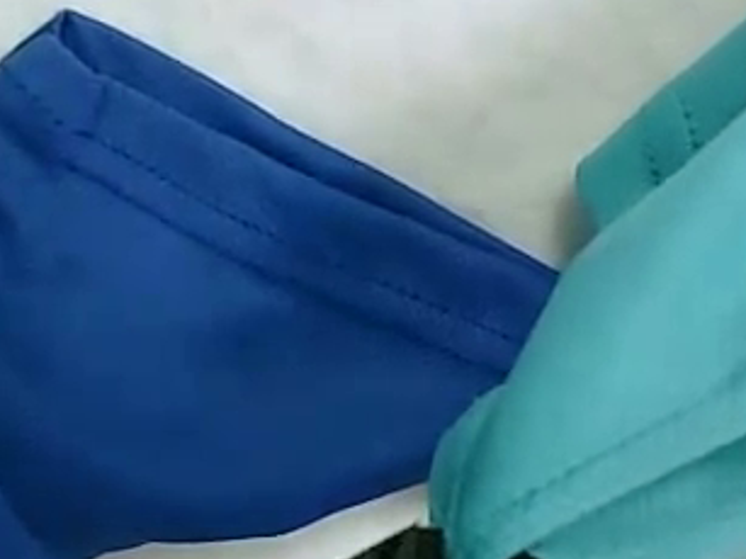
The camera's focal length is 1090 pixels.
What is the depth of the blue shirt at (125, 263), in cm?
18.0
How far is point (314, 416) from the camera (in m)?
0.18
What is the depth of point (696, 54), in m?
0.17
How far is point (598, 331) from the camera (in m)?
0.13
